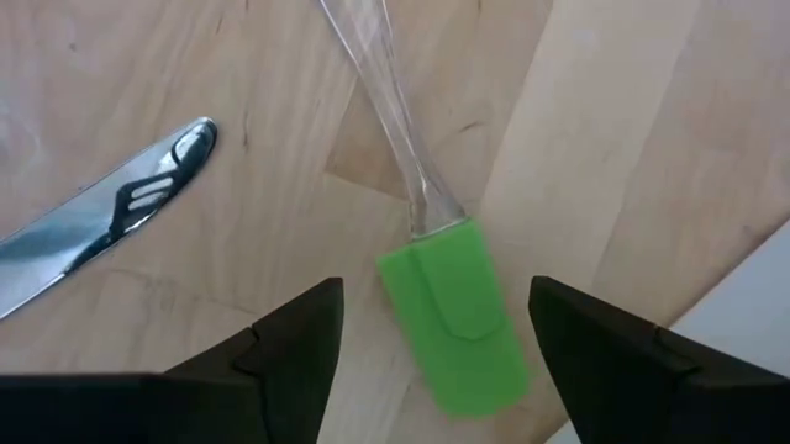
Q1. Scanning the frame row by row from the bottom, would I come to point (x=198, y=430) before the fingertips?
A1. yes

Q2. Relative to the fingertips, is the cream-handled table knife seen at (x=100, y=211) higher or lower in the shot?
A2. higher

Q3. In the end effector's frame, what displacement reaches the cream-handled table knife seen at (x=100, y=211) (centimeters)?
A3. 9.3 left, 2.0 up, 0.8 forward

